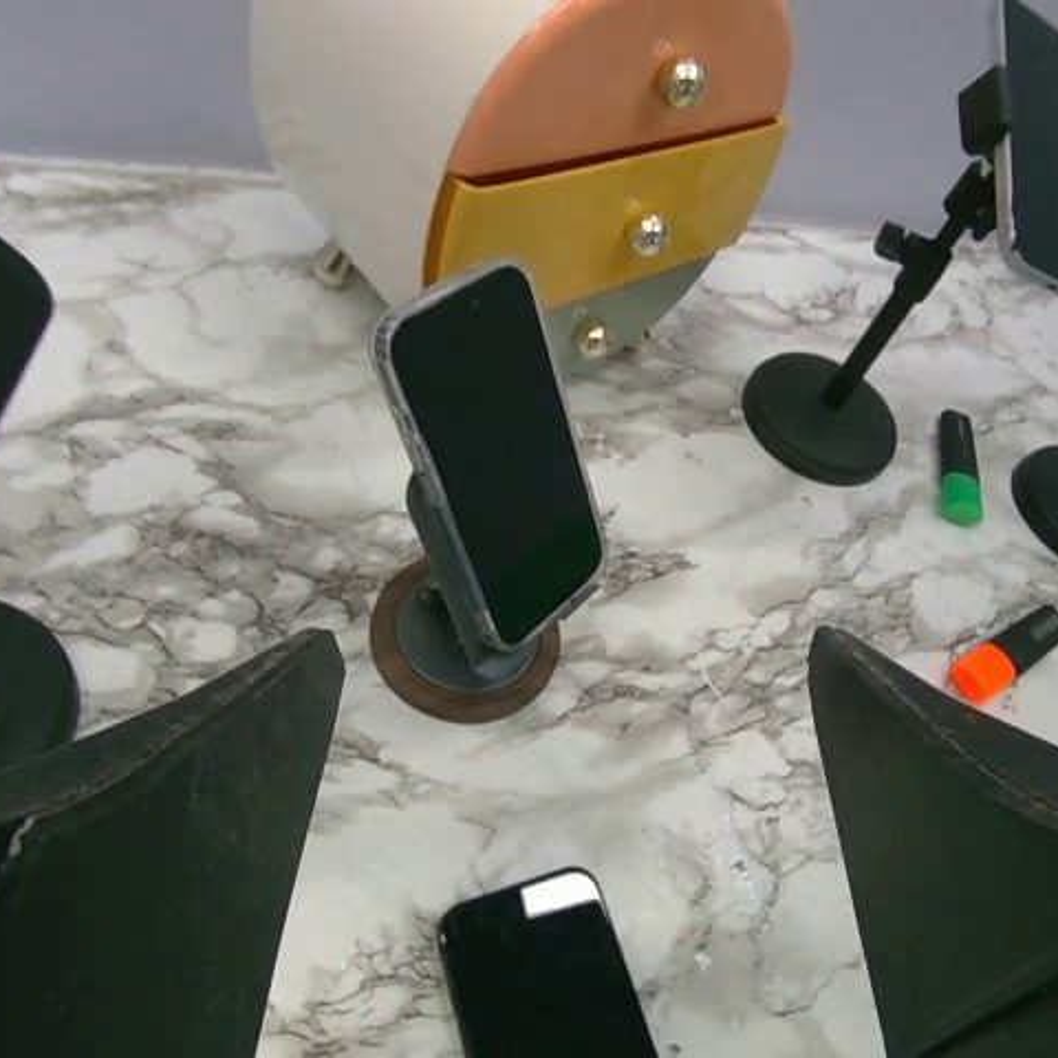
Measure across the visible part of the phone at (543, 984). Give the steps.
Actual size: about 7.0 cm
Endpoints: (457, 1012), (623, 959)
Size in the image = sqrt((623 - 457)^2 + (1012 - 959)^2) = 174 px
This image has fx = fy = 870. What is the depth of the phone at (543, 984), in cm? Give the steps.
Depth = focal length * actual size / size in the image = 870 * 7.0 / 174 = 35.0 cm
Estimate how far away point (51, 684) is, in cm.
35.1
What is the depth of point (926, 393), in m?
0.67
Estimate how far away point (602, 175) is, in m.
0.40
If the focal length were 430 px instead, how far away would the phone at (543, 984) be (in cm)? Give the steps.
Depth = focal length * actual size / size in the image = 430 * 7.0 / 174 = 17.3 cm
